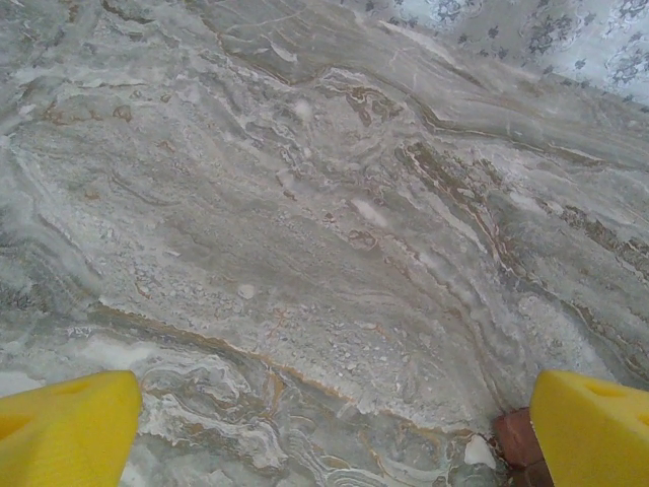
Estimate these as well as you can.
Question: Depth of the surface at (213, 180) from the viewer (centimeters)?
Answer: 29.0cm

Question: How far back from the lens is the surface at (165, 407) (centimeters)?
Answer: 21.8cm

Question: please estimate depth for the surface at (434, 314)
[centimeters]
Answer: 28.6cm

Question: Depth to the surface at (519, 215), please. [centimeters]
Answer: 35.2cm

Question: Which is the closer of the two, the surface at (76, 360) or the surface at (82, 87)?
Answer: the surface at (76, 360)

